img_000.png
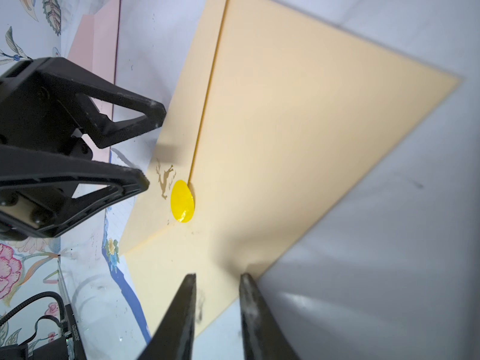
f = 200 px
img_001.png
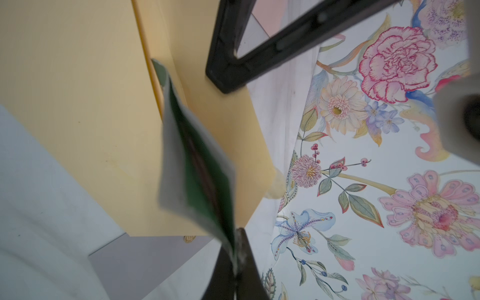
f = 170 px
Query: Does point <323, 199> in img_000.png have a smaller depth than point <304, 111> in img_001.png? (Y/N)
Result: Y
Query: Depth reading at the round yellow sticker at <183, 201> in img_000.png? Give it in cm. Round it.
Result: approx. 13 cm
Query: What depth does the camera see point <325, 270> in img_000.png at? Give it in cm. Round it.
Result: approx. 8 cm
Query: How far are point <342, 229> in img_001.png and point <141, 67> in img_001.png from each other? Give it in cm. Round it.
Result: approx. 53 cm
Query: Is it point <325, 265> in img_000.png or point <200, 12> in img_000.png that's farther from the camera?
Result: point <200, 12> in img_000.png
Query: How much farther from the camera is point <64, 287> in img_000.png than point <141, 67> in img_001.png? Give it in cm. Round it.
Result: 37 cm
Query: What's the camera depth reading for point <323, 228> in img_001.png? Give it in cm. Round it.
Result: approx. 46 cm
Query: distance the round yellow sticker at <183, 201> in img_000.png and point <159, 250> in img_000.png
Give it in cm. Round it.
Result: approx. 5 cm
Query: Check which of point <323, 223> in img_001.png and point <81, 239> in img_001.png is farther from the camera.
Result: point <323, 223> in img_001.png
